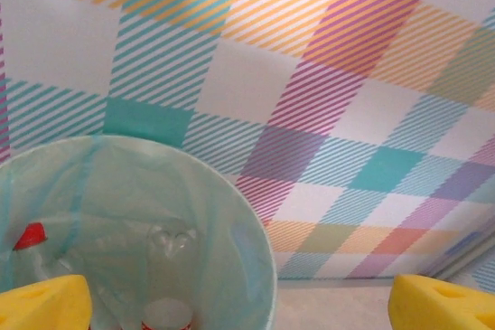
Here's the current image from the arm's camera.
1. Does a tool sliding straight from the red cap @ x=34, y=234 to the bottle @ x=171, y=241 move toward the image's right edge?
yes
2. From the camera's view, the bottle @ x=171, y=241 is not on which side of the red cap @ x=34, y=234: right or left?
left
